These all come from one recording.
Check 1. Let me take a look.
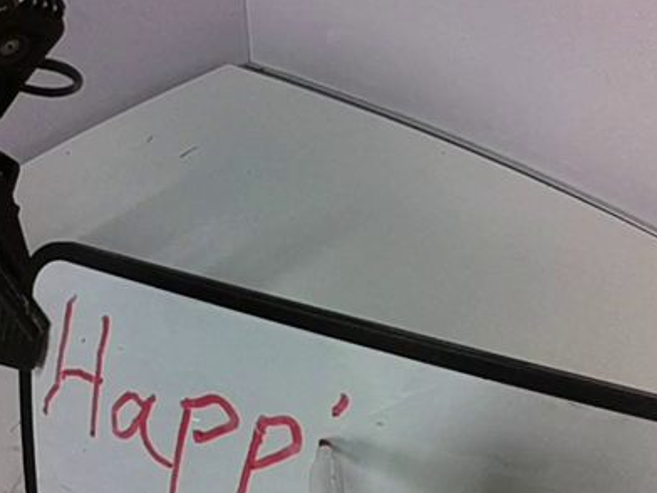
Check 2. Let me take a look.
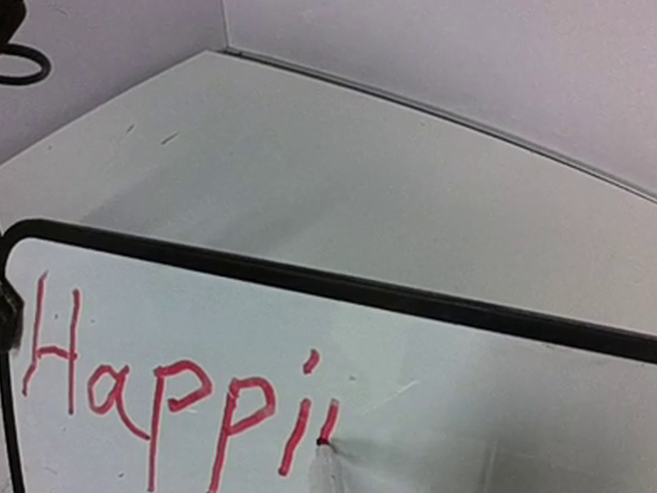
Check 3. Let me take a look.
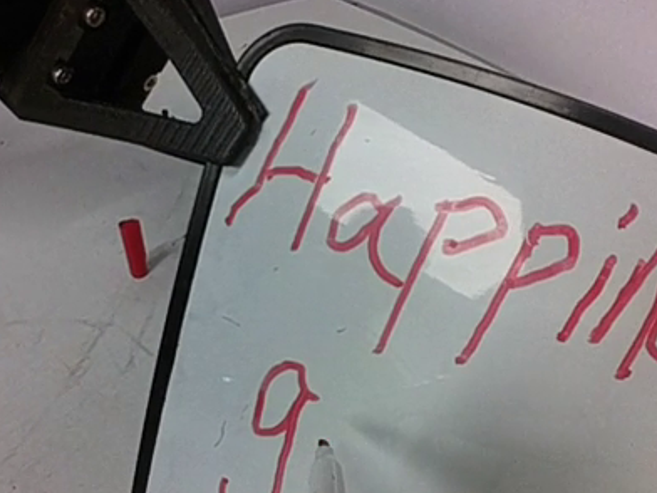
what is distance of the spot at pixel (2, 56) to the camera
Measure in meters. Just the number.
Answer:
0.162
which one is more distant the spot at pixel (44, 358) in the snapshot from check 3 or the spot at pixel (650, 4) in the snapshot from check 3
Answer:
spot at pixel (650, 4) in the snapshot from check 3
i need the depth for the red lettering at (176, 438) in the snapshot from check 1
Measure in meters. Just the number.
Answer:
0.160
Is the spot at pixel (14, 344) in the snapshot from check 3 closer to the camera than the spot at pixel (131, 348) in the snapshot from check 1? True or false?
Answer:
false
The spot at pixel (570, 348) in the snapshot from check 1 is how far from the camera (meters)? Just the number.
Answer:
0.384
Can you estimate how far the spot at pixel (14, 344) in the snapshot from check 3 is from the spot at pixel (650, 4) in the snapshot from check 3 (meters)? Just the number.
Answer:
0.612
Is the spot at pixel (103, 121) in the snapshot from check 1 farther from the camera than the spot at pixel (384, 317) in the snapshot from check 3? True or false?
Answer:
true
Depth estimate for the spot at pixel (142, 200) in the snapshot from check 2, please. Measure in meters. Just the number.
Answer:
0.508
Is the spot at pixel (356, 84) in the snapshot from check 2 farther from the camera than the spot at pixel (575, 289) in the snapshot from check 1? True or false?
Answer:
true
